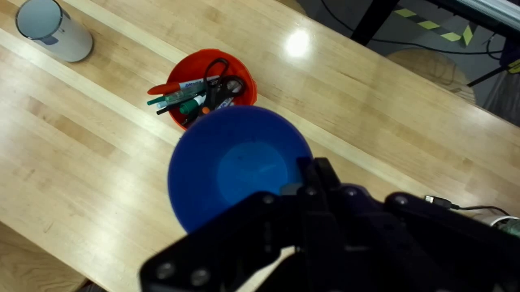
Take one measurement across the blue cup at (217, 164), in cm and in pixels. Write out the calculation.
True span ≈ 7.9 cm
Endpoints: (168, 186), (297, 131)
Span in pixels = √((297 - 168)² + (186 - 131)²) = 140 px
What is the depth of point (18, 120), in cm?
54.2
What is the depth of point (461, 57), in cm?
151.4
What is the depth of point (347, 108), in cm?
53.3
